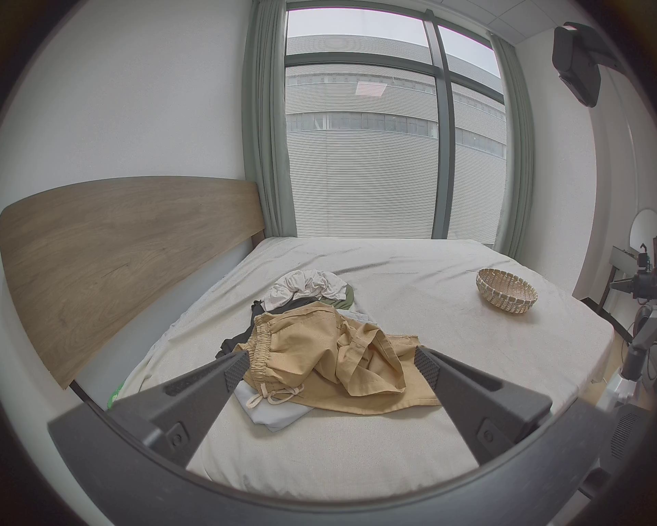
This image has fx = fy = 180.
the depth at the spot at pixel x=251, y=324, in cm?
Answer:
47.3 centimeters
the depth at the spot at pixel x=255, y=321, in cm?
Answer:
42.5 centimeters
the depth at the spot at pixel x=302, y=351, in cm?
Answer:
31.2 centimeters
